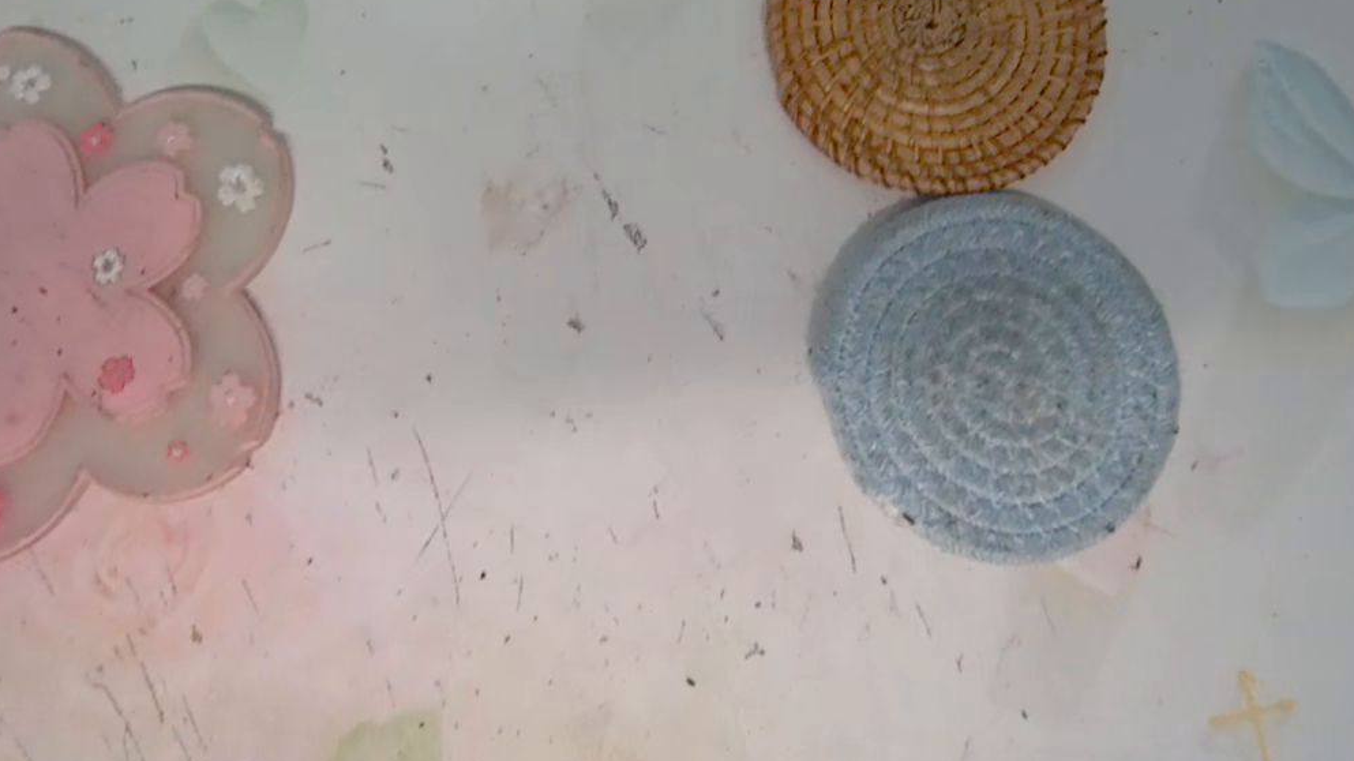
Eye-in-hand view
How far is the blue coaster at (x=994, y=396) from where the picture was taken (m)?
0.281 m, roughly.
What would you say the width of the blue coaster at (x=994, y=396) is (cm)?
11.1 cm or so.
